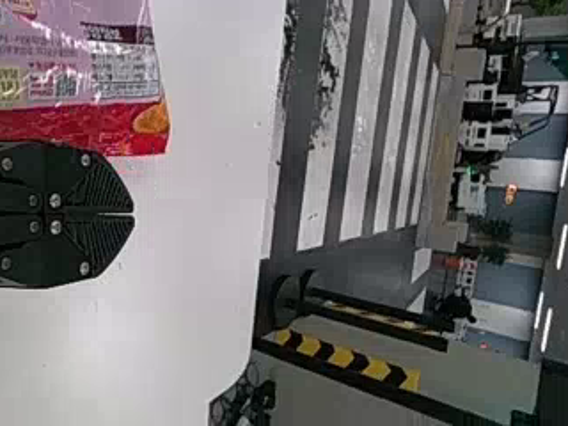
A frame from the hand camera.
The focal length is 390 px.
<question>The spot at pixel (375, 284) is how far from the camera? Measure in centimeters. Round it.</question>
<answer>Approximately 425 centimetres.</answer>
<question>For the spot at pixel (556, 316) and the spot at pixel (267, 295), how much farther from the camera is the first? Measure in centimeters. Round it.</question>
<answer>Approximately 767 centimetres.</answer>
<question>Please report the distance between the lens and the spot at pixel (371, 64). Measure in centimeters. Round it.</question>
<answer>Approximately 311 centimetres.</answer>
